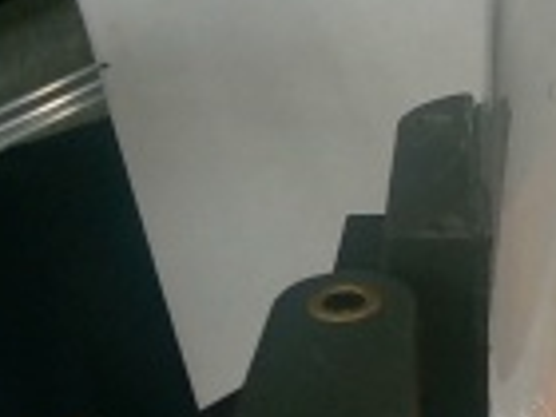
**How much farther from the camera is the spot at (291, 244) than the spot at (530, 363) (cm)?**
16.9 centimeters more distance.

**Which is closer to where the photo was taken from, the spot at (387, 5) or the spot at (97, 188)?**
It looks like the spot at (387, 5) is nearer.

**how far apart the spot at (387, 5) and the spot at (291, 244)
I need it in cm.**
Somewhere around 10.0 centimeters.

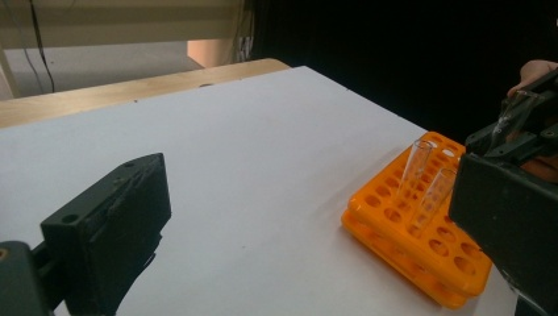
**How much farther from the camera is the spot at (311, 190) than the spot at (544, 92) (cm)?**
10.2 centimeters more distance.

**Which is closer to where the photo was taken from, the spot at (441, 173) or the spot at (378, 95)?**
It looks like the spot at (441, 173) is nearer.

**how far apart the spot at (287, 219) and the spot at (311, 190)
I need it in cm.**
Somewhere around 5.8 centimeters.

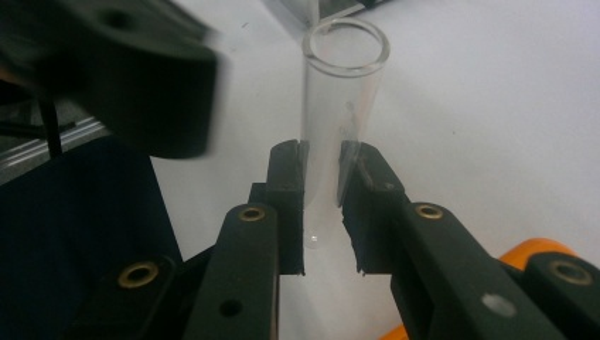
**Which is closer to where the photo was taken from, the spot at (115, 196) or the spot at (595, 204)?**
It looks like the spot at (595, 204) is nearer.

**how far apart the spot at (447, 72) and the spot at (595, 204)
I need it in cm.**
Somewhere around 13.9 centimeters.

